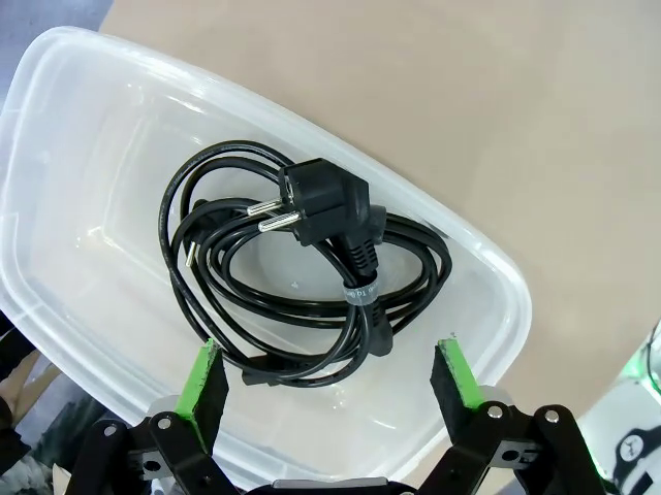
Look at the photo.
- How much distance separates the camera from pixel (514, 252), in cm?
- about 26.6 cm
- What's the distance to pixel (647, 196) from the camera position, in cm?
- about 23.5 cm
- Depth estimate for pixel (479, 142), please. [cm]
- about 24.7 cm
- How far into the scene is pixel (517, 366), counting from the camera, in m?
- about 0.293 m
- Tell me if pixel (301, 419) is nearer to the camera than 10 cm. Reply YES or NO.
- NO
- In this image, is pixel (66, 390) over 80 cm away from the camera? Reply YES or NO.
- YES
